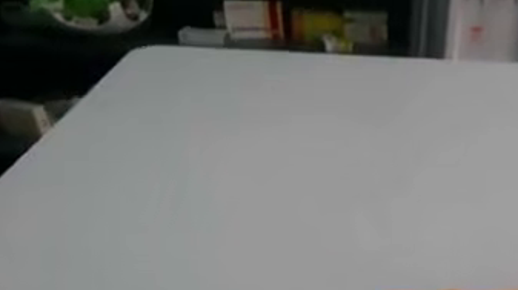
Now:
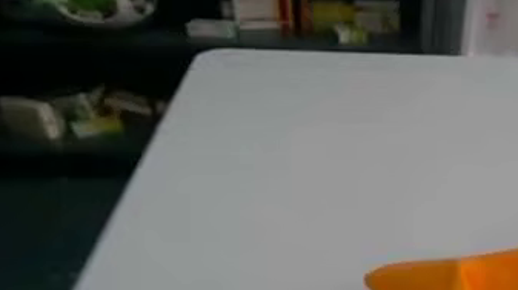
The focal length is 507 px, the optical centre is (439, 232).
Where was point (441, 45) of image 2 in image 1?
[428, 56]
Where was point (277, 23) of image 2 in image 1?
[267, 32]
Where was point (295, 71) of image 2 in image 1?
[222, 66]
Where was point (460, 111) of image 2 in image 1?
[373, 105]
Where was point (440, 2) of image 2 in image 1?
[426, 14]
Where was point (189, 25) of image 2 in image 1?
[181, 32]
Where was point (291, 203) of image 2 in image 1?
[169, 183]
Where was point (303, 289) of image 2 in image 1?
[149, 259]
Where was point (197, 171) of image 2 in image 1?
[87, 151]
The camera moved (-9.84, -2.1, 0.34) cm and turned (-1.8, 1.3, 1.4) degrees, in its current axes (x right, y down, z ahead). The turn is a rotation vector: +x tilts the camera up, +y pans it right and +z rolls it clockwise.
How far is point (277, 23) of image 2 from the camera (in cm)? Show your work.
In image 1: (267, 32)
Lens distortion: small
Without the rotation = (267, 32) rotated by (1.8, -1.3, -1.4) degrees = (247, 16)
Parallax in x = 247 - 277 = -30 px
Pixels from centre = 247 - 439 = -192 px
Depth = (focal length * move right - pixels from centre * move ahead) / parallax = (507 * (-9.84) - (-192) * 0.34) / (-30) = (-4988.88 - (-65.28)) / (-30) = -4923.6 / (-30) = 164.1 cm
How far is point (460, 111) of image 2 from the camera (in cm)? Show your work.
In image 1: (373, 105)
Lens distortion: small
Without the rotation = (373, 105) rotated by (1.8, -1.3, -1.4) degrees = (357, 89)
Parallax in x = 357 - 460 = -103 px
Pixels from centre = 357 - 439 = -82 px
Depth = (focal length * move right - pixels from centre * move ahead) / parallax = (507 * (-9.84) - (-82) * 0.34) / (-103) = (-4988.88 - (-27.88)) / (-103) = -4961 / (-103) = 48.2 cm
